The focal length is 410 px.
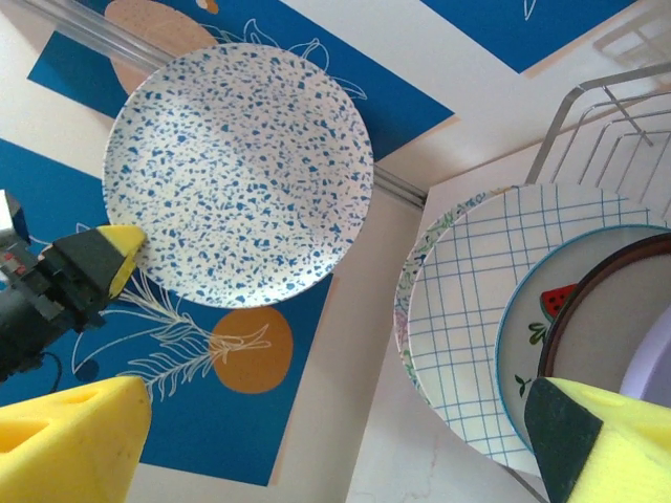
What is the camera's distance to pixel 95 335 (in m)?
0.66

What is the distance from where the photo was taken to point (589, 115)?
567 mm

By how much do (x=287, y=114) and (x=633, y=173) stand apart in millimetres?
391

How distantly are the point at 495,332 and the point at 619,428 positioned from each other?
0.32 meters

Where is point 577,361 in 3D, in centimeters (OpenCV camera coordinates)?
(15.9, 7.1, 26.6)

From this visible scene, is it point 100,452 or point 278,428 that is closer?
point 100,452

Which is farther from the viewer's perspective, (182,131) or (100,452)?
(182,131)

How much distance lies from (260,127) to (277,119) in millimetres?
18

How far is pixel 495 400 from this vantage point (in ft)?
1.19

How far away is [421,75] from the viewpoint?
59.9 centimetres

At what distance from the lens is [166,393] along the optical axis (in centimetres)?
69.1

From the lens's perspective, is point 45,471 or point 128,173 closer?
point 45,471

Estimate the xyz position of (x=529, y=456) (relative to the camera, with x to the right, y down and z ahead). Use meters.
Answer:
(0.168, 0.175, 0.348)

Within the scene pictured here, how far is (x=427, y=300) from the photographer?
373 millimetres

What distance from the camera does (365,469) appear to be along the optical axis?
0.72 meters

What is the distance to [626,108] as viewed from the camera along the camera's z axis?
52.1 centimetres

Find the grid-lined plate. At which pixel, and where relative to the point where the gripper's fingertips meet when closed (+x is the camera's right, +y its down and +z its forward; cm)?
(472, 326), offset (12.3, 3.4, 27.5)

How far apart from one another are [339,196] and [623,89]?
40.5 cm
